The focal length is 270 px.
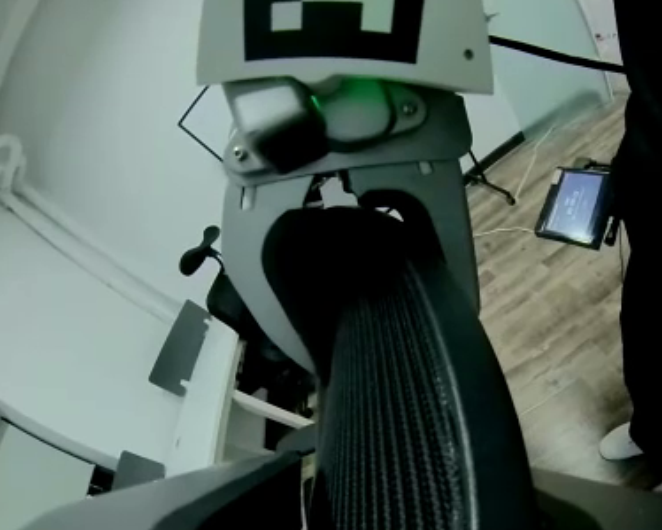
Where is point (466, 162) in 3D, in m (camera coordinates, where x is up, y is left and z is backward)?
(0.868, -1.047, -1.975)

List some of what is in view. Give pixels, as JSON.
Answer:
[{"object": "office chair backrest", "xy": [404, 459]}]

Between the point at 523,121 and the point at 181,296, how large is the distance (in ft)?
10.485

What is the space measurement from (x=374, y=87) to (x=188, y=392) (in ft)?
6.217

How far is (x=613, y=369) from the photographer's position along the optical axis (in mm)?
604

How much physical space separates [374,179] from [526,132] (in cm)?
257.3

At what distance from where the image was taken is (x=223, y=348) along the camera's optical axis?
1450mm

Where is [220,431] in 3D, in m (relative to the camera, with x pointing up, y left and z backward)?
(-0.666, 0.489, -0.958)

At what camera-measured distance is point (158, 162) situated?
1795 mm

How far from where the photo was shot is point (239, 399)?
46.69 inches

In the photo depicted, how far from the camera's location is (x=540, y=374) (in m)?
0.810

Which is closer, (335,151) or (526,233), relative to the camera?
(335,151)

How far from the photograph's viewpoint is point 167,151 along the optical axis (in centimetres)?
177.7

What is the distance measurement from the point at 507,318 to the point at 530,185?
1.060 metres

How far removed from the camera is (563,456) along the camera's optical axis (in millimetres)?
552

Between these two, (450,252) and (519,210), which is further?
(519,210)

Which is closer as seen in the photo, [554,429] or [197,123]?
[554,429]

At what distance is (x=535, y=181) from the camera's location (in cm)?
152.0
